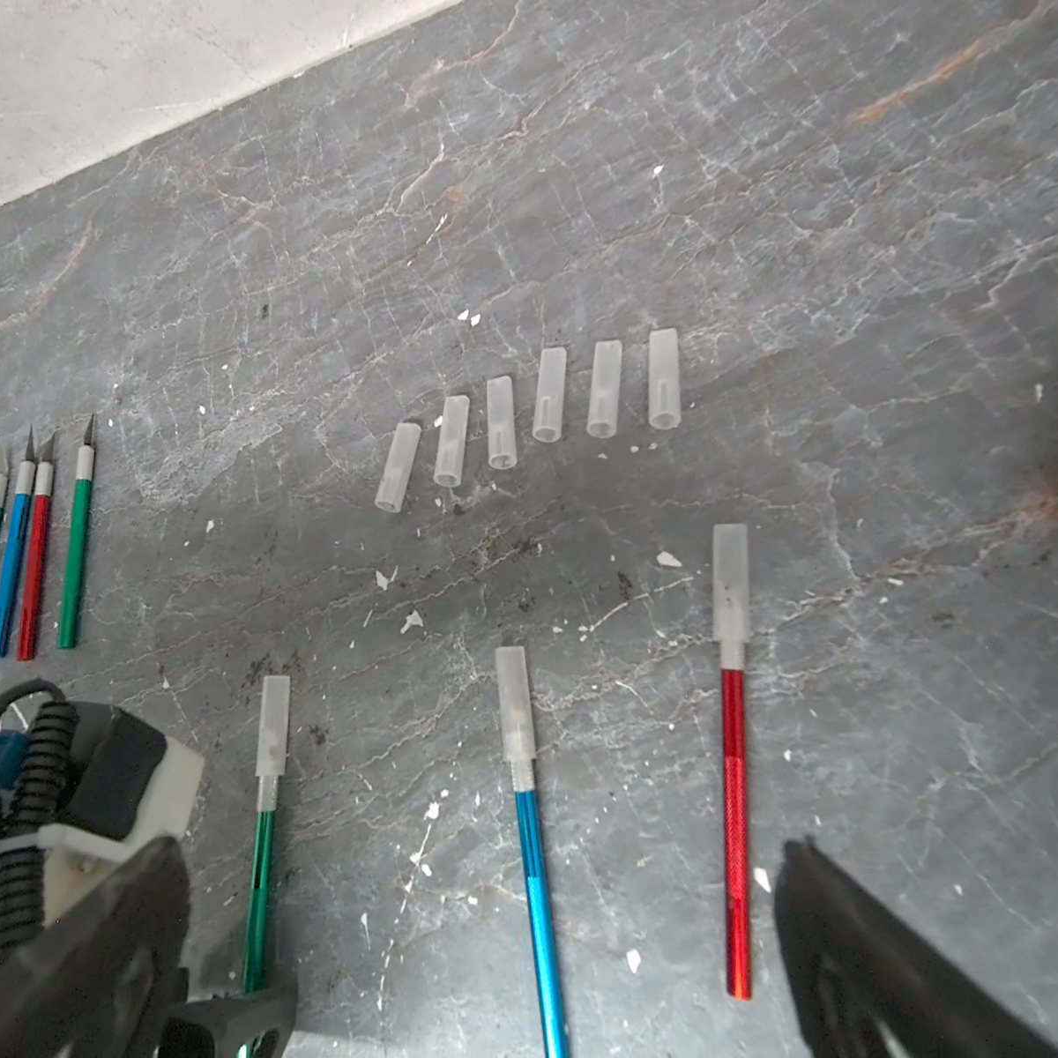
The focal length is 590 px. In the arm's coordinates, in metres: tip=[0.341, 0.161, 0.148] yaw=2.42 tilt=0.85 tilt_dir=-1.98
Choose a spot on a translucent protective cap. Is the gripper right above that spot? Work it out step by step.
Translucent protective cap: at (393, 482)
Where the gripper would land: (615, 804)
Gap right in the image ≈ -0.093 m
Gap up in the image ≈ 0.127 m
Image right, in the arm's axes = (cos(yaw), sin(yaw)) = (cos(2.42), sin(2.42)) = (-0.751, 0.661)
Image up, in the arm's axes = (-sin(yaw), cos(yaw)) = (-0.661, -0.751)
Move = gap right * image right + gap up * image up = -0.093 * (-0.751, 0.661) + 0.127 * (-0.661, -0.751) = (-0.014, -0.157) m
Target = tip + move = (0.341, 0.161) + (-0.014, -0.157) = (0.327, 0.004) m
Distance to move = sqrt((-0.014)^2 + (-0.157)^2) = 0.158 m
Lined up (within 0.02 m)? 0.158 >= 0.02, so no
